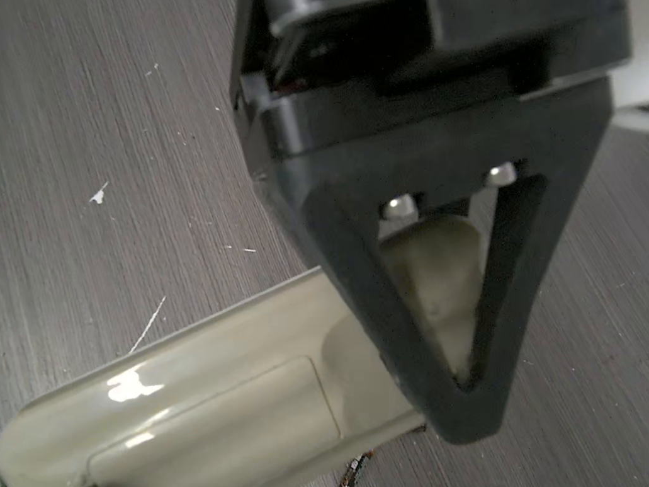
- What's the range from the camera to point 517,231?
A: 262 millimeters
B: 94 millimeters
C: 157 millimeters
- B
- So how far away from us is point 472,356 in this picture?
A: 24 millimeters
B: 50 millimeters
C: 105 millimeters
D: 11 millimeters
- C
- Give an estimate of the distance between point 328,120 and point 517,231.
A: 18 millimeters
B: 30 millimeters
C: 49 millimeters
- C
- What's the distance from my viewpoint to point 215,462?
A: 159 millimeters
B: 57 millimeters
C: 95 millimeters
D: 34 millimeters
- C
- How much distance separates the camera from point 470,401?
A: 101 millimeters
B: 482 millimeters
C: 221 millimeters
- A
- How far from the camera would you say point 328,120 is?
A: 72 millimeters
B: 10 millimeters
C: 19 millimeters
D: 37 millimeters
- A
